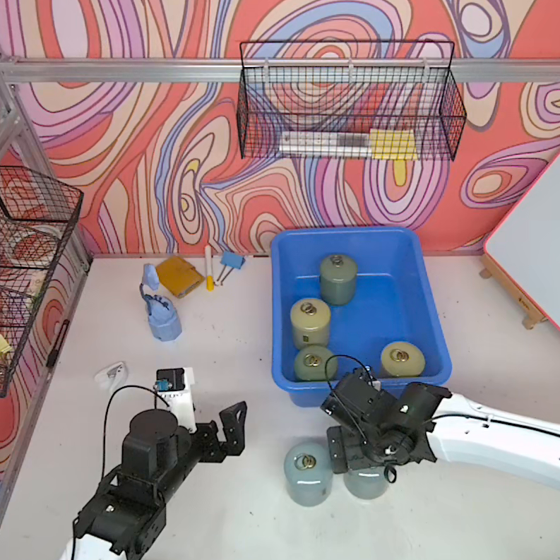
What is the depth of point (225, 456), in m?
0.735
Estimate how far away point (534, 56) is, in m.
0.919
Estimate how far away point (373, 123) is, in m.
1.021
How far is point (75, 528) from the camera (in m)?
0.565
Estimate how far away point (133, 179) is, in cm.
110.4
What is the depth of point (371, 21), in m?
0.878
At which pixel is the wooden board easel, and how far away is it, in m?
(532, 316), 1.068 m
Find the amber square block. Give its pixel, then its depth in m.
(180, 277), 1.168 m
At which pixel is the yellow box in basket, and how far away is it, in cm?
(385, 144), 83.6 cm
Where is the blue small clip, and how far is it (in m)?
(231, 261), 1.215 m
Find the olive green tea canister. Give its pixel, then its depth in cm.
(310, 318), 100.0 cm
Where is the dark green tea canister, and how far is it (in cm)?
(339, 272), 108.6 cm
